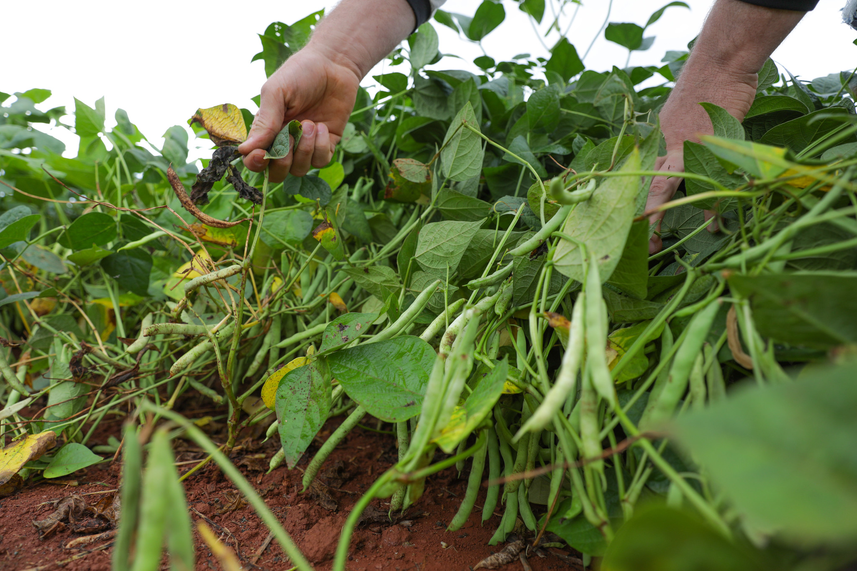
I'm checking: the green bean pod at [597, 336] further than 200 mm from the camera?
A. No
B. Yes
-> B. Yes
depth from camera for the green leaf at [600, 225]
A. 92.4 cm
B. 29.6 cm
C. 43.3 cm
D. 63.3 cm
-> C. 43.3 cm
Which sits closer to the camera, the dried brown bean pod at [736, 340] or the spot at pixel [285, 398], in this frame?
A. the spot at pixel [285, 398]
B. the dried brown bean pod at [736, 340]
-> B. the dried brown bean pod at [736, 340]
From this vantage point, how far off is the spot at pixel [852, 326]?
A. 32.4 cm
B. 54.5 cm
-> A. 32.4 cm
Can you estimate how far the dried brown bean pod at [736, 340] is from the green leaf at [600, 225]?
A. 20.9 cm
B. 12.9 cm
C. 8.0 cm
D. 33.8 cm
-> B. 12.9 cm
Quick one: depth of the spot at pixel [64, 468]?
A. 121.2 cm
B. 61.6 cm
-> B. 61.6 cm
